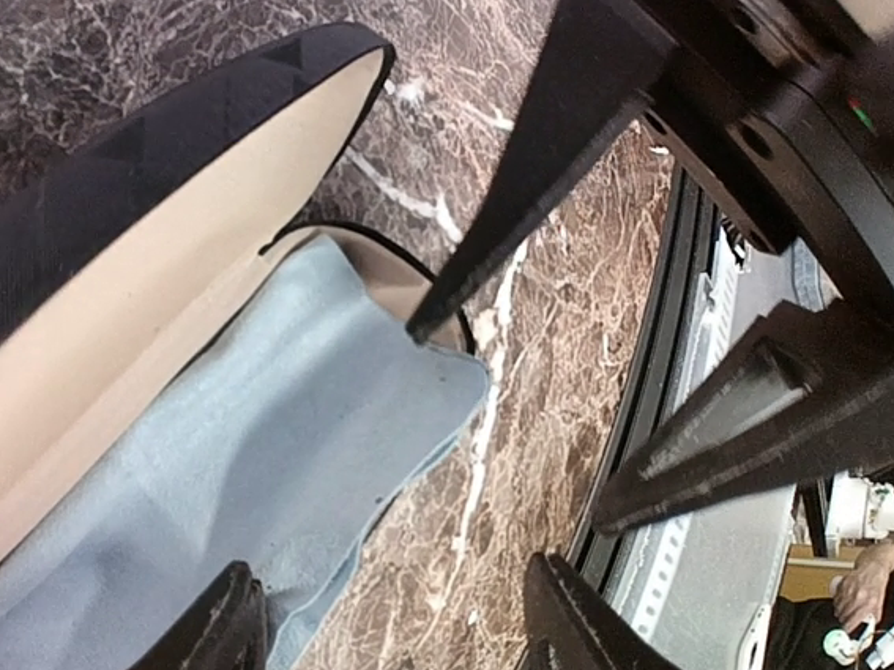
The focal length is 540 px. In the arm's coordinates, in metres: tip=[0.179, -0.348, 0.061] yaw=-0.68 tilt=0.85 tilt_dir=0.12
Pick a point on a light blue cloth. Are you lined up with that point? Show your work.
Light blue cloth: at (268, 457)
Going straight down, the gripper lands at: (280, 531)
Error right in the image ~ -0.011 m
Error up in the image ~ 0.023 m
Image right, in the arm's axes = (cos(yaw), sin(yaw)) = (cos(-0.68), sin(-0.68)) = (0.778, -0.629)
Image up, in the arm's axes = (-sin(yaw), cos(yaw)) = (0.629, 0.778)
Move = error right * image right + error up * image up = -0.011 * (0.778, -0.629) + 0.023 * (0.629, 0.778) = (0.006, 0.025) m
New position = tip + move = (0.179, -0.348) + (0.006, 0.025) = (0.185, -0.323) m
Distance to move = sqrt(0.006**2 + 0.025**2) = 0.026 m
Lined up (within 0.02 m)? 0.026 >= 0.02, so no
